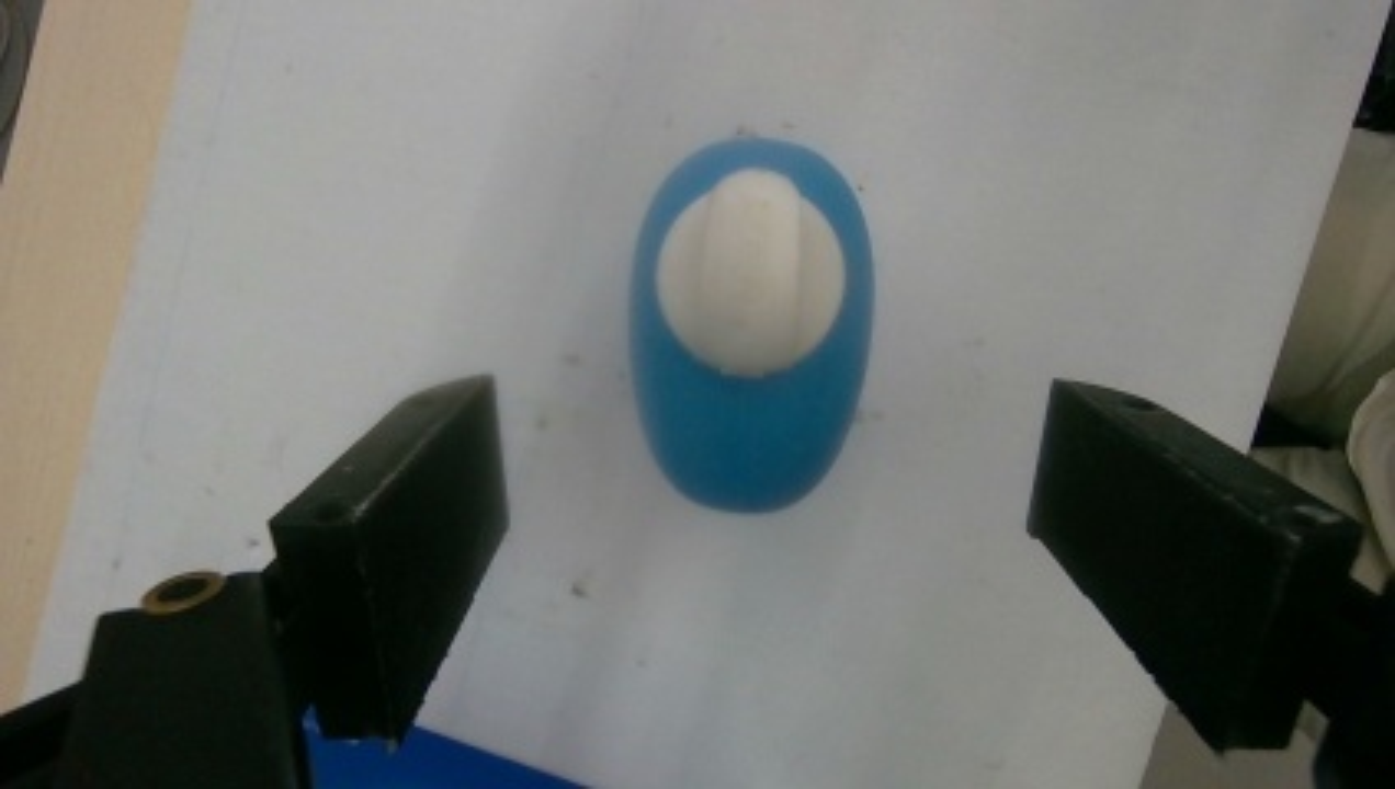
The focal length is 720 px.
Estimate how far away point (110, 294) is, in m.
0.339
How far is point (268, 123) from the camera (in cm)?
32.4
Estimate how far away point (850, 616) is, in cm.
31.1
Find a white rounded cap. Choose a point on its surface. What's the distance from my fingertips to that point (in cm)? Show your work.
Where the fingertips would meet: pixel (758, 442), depth ≈ 11.4 cm
White rounded cap: pixel (751, 254), depth ≈ 11.6 cm
Ahead = object depth - fingertip depth = 11.6 - 11.4 = 0.2 cm
Right of the fingertips ≈ -0.1 cm
Down from the fingertips ≈ -3.0 cm
Total distance = sqrt(ahead^2 + right^2 + down^2) = sqrt(0.2^2 + (-0.1)^2 + (-3.0)^2) = 3.0 cm
